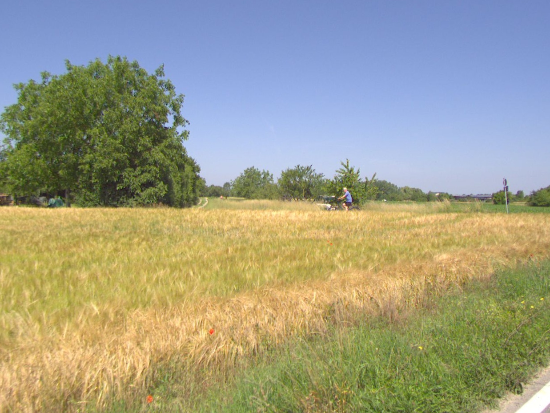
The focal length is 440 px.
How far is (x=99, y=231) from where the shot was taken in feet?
48.8

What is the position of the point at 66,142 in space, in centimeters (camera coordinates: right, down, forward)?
(-1382, -408, 2809)

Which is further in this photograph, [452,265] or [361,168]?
[361,168]

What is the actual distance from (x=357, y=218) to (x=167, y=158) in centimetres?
1495

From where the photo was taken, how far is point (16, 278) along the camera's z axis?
7.88 m

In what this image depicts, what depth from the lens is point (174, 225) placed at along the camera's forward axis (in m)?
17.9

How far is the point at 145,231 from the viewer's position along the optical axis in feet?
49.8

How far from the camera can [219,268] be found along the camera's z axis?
908cm

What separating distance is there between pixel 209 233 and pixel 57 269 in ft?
23.4

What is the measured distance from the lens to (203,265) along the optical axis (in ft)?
30.2

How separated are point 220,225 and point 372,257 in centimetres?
845

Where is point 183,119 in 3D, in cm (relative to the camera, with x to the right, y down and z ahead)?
(-649, -589, 3068)

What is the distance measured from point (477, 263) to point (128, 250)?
28.3 ft

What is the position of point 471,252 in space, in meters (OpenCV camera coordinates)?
(3.98, 0.89, 9.39)

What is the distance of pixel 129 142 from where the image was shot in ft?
90.9

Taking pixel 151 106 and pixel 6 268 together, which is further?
pixel 151 106

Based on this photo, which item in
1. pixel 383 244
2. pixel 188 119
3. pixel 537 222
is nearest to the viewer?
pixel 383 244

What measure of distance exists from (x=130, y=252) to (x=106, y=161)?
16.1 m

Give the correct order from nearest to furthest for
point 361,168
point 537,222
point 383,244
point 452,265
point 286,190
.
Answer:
point 452,265 → point 383,244 → point 537,222 → point 361,168 → point 286,190

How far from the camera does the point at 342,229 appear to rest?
651 inches

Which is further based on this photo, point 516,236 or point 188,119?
point 188,119

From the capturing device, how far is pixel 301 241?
45.2 ft

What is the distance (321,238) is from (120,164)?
56.5 feet
